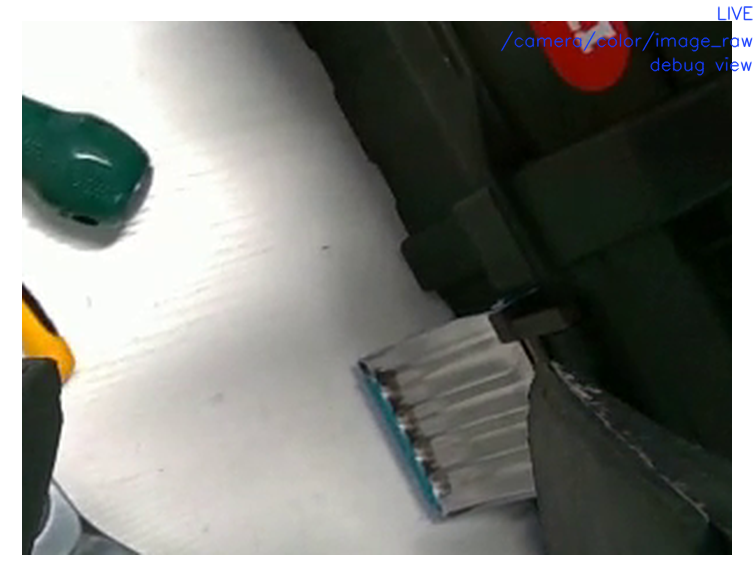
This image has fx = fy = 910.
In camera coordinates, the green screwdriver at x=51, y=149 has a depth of 28 cm.
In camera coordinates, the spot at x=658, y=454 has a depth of 10 cm.
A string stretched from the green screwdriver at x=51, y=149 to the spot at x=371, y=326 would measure 13 cm.
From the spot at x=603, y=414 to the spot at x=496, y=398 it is 19 cm.
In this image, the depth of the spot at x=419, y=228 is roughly 34 cm.
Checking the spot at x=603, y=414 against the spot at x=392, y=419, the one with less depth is the spot at x=603, y=414.
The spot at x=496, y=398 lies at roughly 31 cm from the camera.
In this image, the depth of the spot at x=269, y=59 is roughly 35 cm.
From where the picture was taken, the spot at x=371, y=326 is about 34 cm away.
